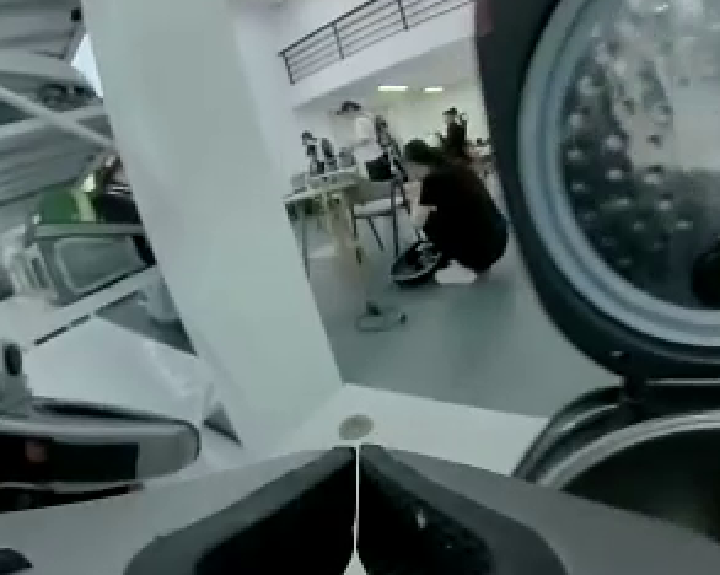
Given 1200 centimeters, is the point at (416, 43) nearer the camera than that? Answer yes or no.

Yes.

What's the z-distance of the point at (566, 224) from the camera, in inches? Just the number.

7.7

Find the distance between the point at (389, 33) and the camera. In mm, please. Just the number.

5304

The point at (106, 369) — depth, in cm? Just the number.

142.9

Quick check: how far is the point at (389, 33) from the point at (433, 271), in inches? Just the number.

199.2

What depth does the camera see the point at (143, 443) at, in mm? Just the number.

156

